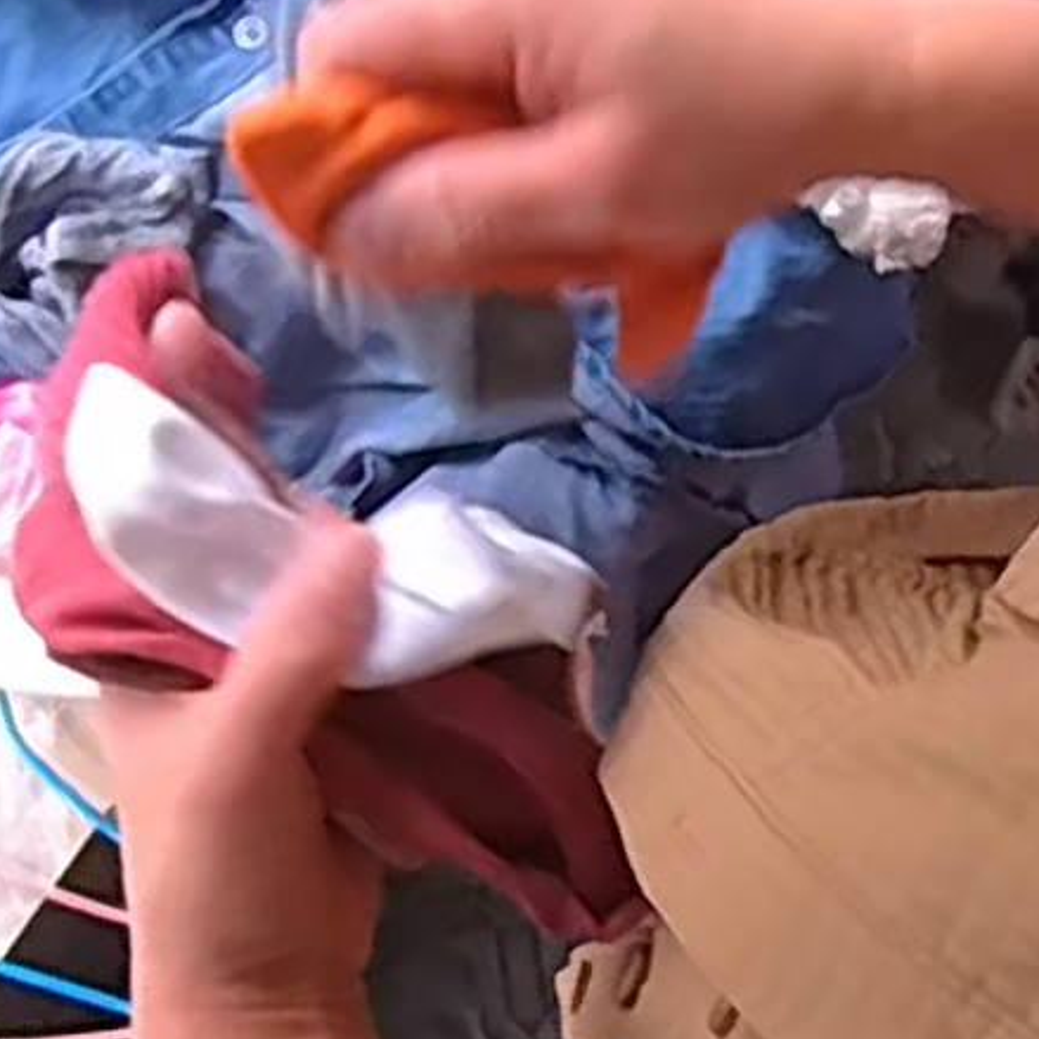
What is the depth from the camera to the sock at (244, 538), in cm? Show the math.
Opposite edges: (62, 437), (586, 640)
True span across the view ~ 12.4 cm
Span in pixels = sqrt((586 - 62)**2 + (640 - 437)**2) = 562 px
Focal length ~ 1650 px
Depth = focal length * true span / span in pixels = 1650 * 12.4 / 562 = 36.4 cm
